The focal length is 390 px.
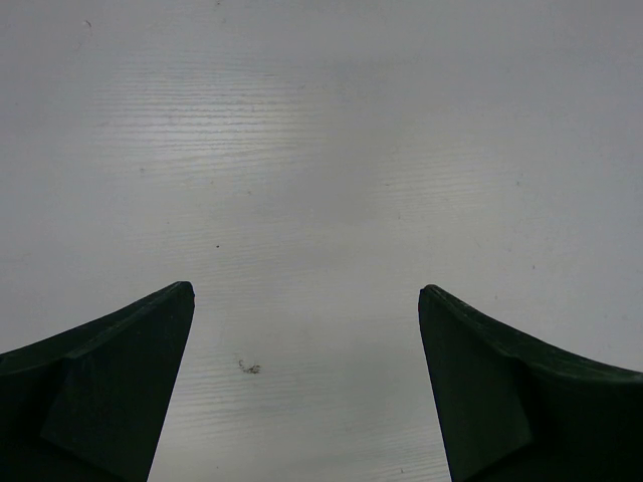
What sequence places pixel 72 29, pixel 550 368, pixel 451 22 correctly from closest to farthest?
pixel 550 368 → pixel 72 29 → pixel 451 22

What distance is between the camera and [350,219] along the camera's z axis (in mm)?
293

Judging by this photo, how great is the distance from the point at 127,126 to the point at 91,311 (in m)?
0.133

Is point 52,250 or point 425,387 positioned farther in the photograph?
point 425,387

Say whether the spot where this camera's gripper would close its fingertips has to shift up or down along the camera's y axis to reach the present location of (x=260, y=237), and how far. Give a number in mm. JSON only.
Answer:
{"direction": "up", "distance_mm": 24}

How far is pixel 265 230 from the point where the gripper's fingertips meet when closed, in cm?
14.3

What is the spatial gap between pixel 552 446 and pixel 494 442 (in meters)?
0.021

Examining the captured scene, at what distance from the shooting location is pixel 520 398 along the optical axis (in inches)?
2.88

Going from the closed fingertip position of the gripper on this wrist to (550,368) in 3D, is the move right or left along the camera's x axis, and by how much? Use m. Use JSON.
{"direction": "right", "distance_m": 0.048}

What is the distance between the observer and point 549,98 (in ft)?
1.006

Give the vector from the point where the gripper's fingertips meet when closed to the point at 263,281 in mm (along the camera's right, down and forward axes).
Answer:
(-34, 8, 138)

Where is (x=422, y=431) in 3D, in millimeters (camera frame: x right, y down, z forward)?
(83, 145, 306)

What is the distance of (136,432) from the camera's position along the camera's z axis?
0.342 ft

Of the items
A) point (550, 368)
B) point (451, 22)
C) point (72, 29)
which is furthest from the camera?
point (451, 22)

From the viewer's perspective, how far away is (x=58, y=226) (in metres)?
0.270

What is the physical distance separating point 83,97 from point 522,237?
34.0 centimetres

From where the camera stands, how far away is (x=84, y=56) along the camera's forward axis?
0.267 meters

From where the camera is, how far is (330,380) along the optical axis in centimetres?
29.6

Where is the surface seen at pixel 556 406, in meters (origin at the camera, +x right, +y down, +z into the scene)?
(0.038, 0.025, 0.062)

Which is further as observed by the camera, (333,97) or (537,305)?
(537,305)

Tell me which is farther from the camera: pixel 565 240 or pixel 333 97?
pixel 565 240

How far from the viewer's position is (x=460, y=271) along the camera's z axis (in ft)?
0.997

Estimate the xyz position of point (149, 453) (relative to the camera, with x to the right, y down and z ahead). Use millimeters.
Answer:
(-49, 60, 113)

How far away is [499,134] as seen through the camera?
30.3cm

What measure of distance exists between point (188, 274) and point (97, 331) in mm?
191

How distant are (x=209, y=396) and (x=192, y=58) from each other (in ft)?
0.797

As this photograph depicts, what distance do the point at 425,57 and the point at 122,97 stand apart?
222 mm
